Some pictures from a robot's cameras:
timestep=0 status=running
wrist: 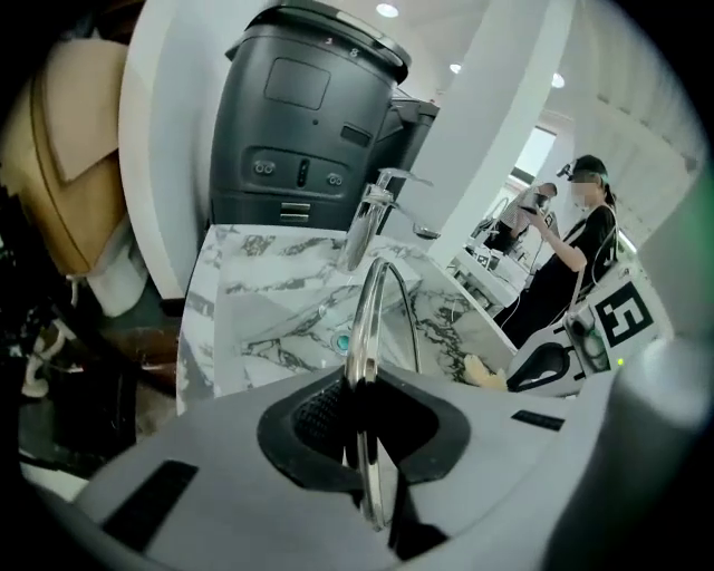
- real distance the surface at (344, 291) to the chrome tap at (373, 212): 5.3 inches
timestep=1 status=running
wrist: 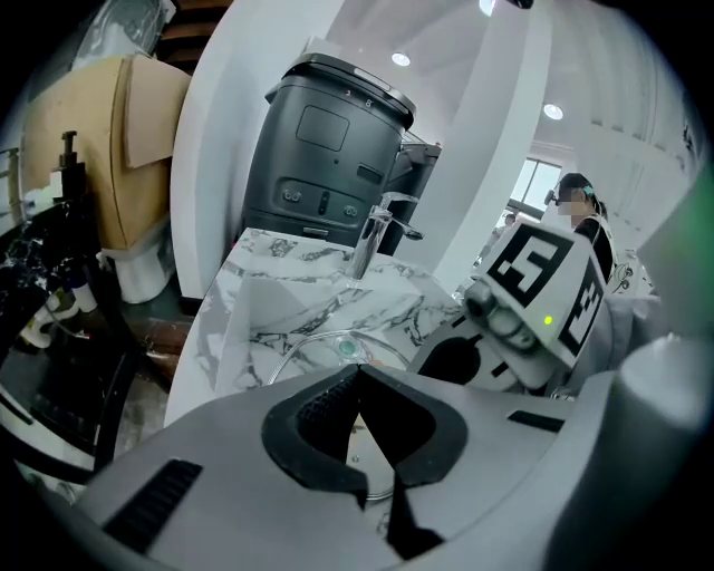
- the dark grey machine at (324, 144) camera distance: 18.7 inches
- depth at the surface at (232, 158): 21.7 inches
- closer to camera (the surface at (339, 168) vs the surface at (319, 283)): The surface at (319, 283)
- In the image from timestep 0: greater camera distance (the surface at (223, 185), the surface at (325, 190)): The surface at (325, 190)
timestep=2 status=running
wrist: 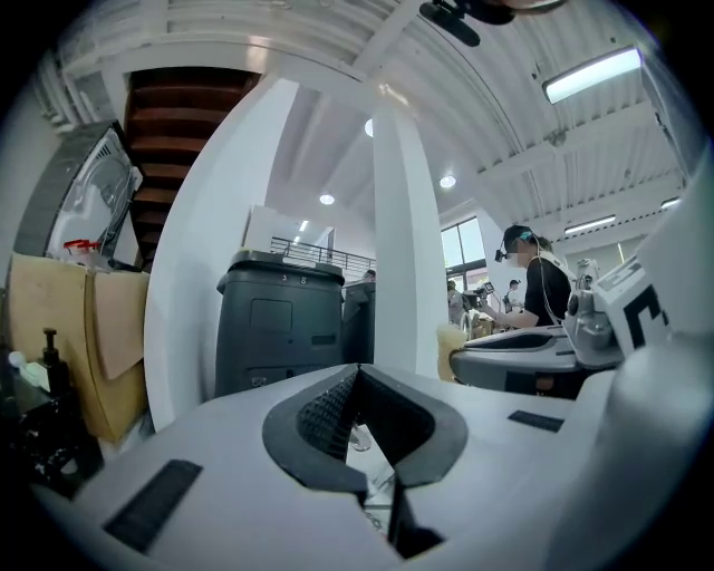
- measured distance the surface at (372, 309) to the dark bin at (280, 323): 22.8 inches
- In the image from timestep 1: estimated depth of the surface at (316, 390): 2.8 inches
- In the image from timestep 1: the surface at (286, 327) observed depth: 12.5 inches
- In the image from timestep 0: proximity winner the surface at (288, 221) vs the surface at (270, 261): The surface at (270, 261)
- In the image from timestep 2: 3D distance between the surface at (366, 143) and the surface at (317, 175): 48.4 inches
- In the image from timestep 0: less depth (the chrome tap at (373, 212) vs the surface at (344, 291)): The chrome tap at (373, 212)
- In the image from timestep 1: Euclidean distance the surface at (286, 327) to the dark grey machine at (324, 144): 23.1 inches
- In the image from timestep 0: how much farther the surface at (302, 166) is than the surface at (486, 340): 7.0 inches
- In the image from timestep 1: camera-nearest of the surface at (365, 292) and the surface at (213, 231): The surface at (365, 292)
